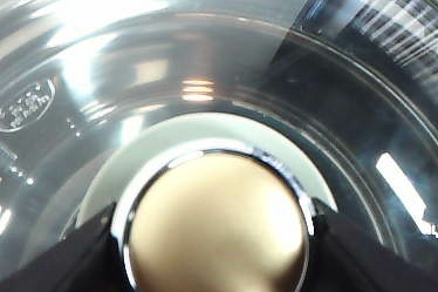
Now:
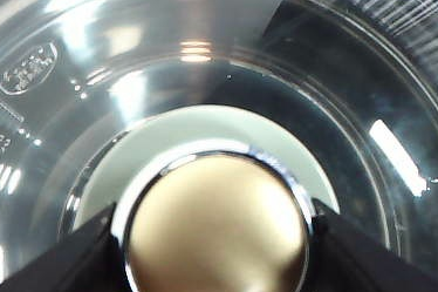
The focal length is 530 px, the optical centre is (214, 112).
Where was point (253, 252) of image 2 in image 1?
moved
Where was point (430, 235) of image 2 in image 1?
out of view
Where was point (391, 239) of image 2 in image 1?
out of view
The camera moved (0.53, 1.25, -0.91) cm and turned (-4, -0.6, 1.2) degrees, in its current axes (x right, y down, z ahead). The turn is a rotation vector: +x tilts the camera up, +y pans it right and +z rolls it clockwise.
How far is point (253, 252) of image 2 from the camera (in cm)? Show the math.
Match in image 1: it moved, so can't triangulate
Depth by eye ≈ 9.8 cm
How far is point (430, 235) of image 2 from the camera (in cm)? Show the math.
Match in image 1: out of view, so can't triangulate
Depth by eye ≈ 18.7 cm
